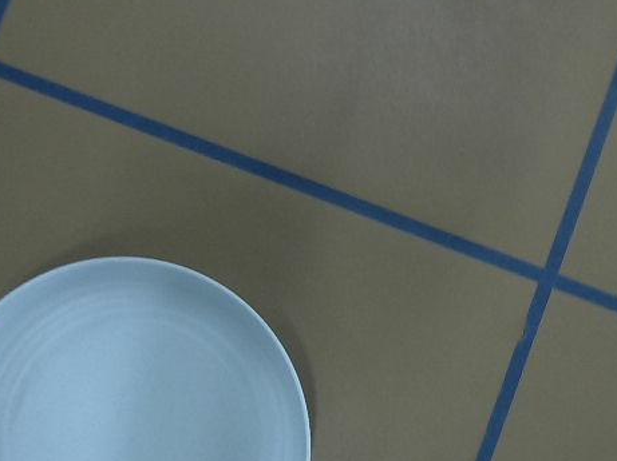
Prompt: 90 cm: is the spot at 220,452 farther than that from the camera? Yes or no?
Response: no

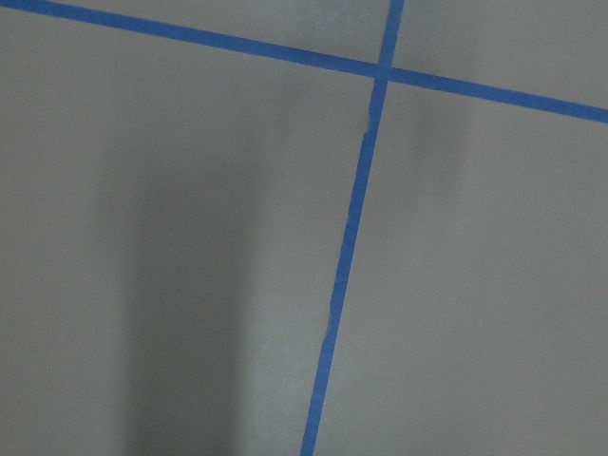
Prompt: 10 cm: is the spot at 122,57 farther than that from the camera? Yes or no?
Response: yes

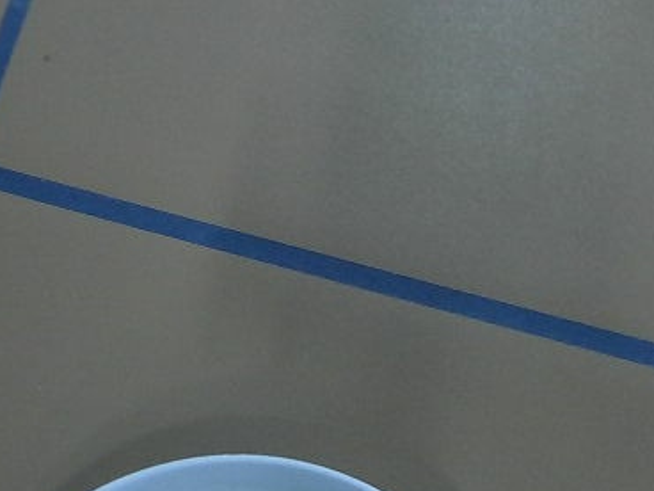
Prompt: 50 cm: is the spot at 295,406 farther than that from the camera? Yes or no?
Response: no

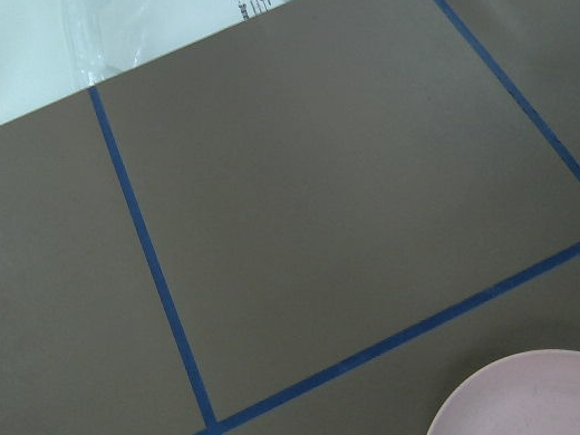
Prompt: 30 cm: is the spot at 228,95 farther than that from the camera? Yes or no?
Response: yes

